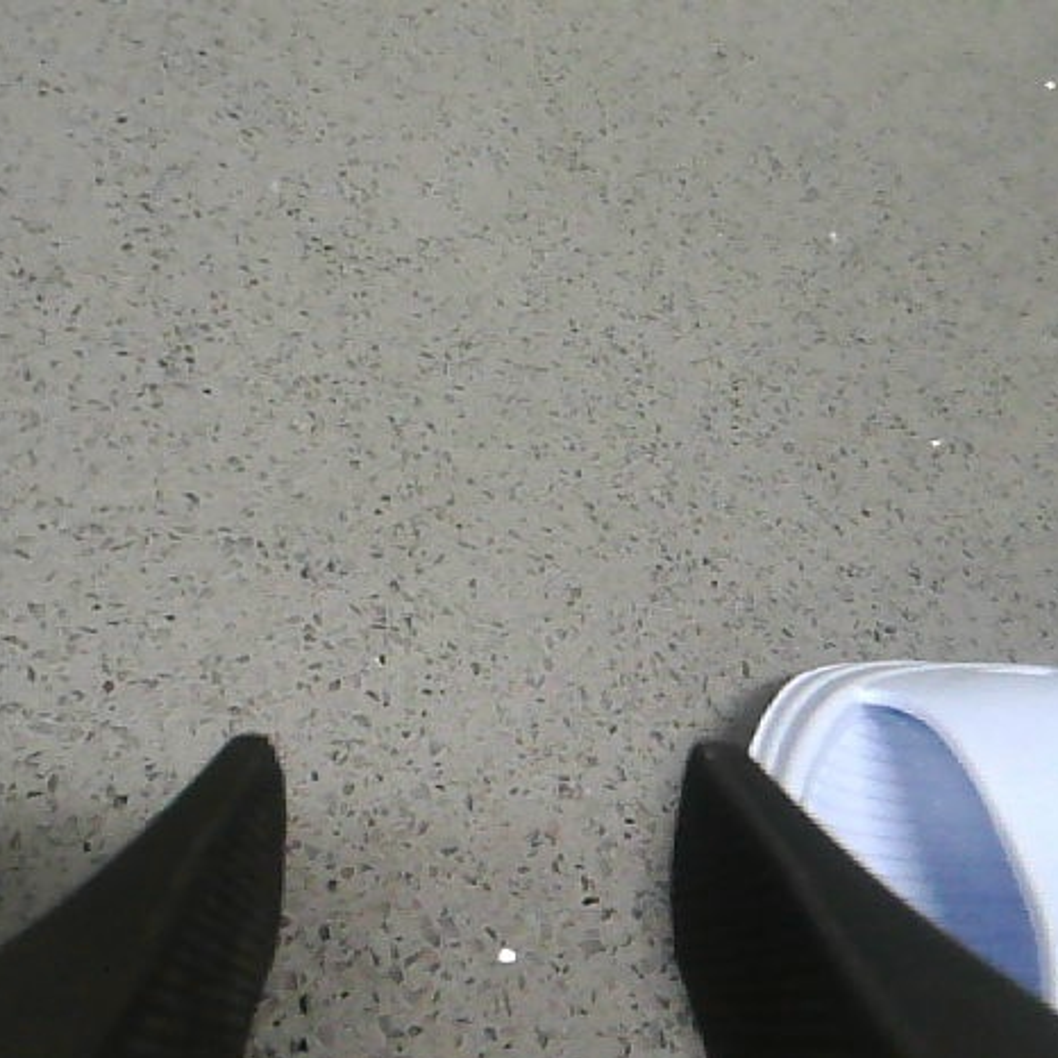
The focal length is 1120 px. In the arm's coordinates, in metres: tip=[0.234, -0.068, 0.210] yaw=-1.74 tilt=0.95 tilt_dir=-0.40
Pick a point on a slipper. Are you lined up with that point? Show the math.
Slipper: pixel (1036, 841)
Going straight down, the gripper lands at: (287, 969)
Error right in the image ≈ 0.130 m
Error up in the image ≈ 0.025 m
Image right, in the arm's axes = (cos(yaw), sin(yaw)) = (cos(-1.74), sin(-1.74)) = (-0.168, -0.986)
Image up, in the arm's axes = (-sin(yaw), cos(yaw)) = (0.986, -0.168)
Move = error right × image right + error up × image up = 0.130 × (-0.168, -0.986) + 0.025 × (0.986, -0.168) = (0.003, -0.132) m
Goal = tip + move = (0.234, -0.068) + (0.003, -0.132) = (0.237, -0.200) m
Distance to move = √(0.003² + (-0.132)²) = 0.132 m
Lined up (within 0.02 m)? 0.132 ≥ 0.02, so no
